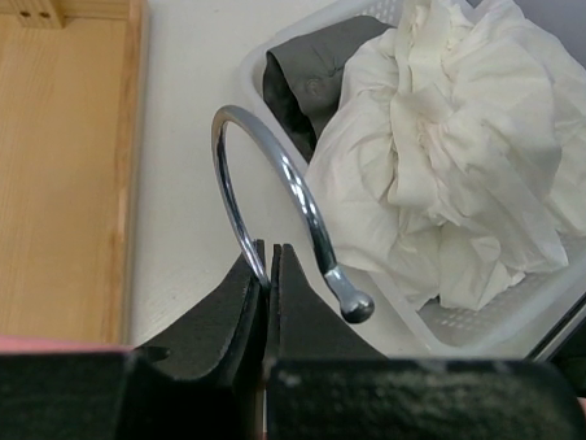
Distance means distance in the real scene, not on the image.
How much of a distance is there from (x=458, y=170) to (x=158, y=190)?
312mm

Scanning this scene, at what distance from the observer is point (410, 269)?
17.54 inches

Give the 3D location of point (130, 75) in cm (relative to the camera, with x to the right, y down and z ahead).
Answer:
(-16.9, -14.9, 52.0)

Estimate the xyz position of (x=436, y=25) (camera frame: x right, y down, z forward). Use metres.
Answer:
(0.127, -0.172, 0.442)

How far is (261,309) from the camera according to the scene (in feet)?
0.323

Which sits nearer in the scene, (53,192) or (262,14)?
(53,192)

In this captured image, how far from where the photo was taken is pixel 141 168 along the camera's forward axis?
0.549m

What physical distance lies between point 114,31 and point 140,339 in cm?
34.9

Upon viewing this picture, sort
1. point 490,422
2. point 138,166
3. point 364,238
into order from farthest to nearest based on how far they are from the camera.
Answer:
point 138,166 → point 364,238 → point 490,422

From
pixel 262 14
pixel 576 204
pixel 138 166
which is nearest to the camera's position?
pixel 576 204

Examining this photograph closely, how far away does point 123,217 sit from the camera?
0.480 metres

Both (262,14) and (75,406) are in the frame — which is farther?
(262,14)

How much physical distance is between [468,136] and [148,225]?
329 millimetres

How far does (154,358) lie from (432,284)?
43.6 centimetres

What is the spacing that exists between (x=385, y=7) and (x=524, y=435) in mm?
573

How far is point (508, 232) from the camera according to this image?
434 mm

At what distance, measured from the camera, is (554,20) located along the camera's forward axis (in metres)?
0.635

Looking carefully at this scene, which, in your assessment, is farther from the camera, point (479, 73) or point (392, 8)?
point (392, 8)

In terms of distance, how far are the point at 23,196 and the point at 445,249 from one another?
42.4 centimetres

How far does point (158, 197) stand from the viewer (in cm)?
54.3

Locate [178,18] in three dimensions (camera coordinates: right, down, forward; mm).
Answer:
(-139, -244, 605)

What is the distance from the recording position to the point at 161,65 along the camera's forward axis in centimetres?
58.5

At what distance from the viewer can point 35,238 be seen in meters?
0.510
